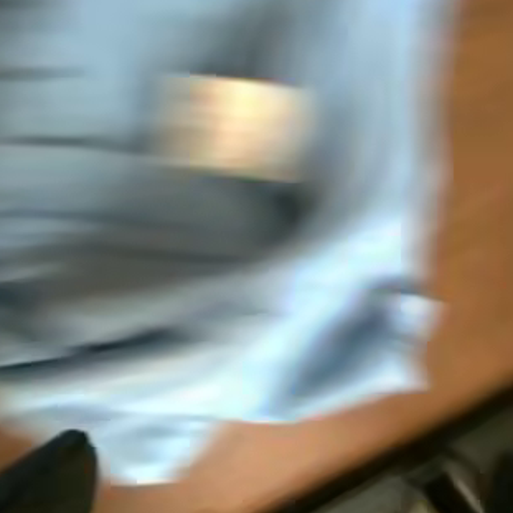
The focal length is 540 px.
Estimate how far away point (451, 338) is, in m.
0.342
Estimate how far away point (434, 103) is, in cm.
22.9
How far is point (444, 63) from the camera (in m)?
0.220
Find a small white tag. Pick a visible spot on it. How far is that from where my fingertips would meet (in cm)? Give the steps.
Where the fingertips would meet: at (292, 459), depth: about 9.5 cm
Small white tag: at (235, 119), depth: about 18.7 cm
Forward = object depth - fingertip depth = 18.7 - 9.5 = 9.2 cm
Right of the fingertips: about -2.1 cm
Down from the fingertips: about -8.6 cm
Straight-line distance = sqrt(forward^2 + right^2 + down^2) = sqrt(9.2^2 + (-2.1)^2 + (-8.6)^2) = 12.8 cm
